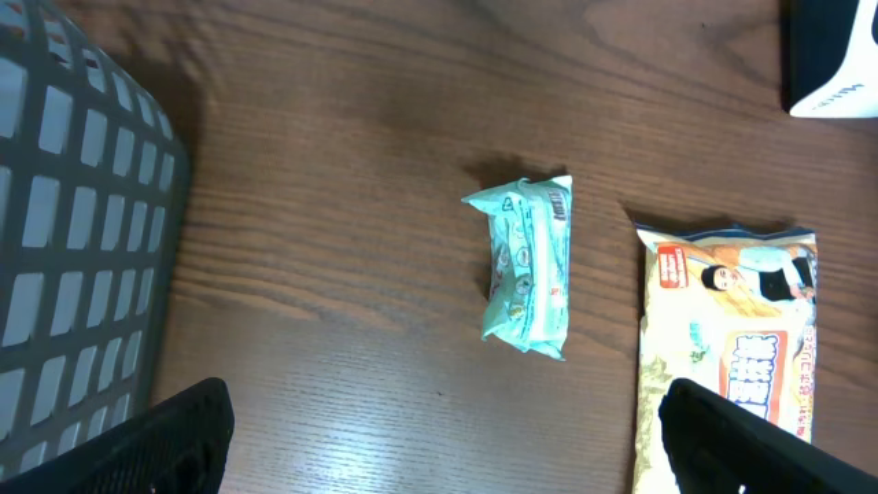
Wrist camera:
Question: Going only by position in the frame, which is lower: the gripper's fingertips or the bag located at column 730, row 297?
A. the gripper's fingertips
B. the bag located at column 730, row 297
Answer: A

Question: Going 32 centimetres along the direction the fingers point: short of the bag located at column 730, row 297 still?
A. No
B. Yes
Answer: A

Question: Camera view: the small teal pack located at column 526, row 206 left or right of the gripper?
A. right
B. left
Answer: A

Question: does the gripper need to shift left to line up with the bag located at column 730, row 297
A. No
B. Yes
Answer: A

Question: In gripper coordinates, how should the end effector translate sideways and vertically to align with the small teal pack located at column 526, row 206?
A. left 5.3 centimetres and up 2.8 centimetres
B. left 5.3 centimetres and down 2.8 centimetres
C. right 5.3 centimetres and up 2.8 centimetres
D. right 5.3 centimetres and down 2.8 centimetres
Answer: D

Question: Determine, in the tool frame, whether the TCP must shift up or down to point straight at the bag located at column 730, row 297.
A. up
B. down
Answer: B

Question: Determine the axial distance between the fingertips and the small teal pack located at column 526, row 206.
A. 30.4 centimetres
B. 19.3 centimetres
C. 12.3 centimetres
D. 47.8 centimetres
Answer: B

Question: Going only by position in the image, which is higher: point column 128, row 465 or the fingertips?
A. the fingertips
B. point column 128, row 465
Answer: A

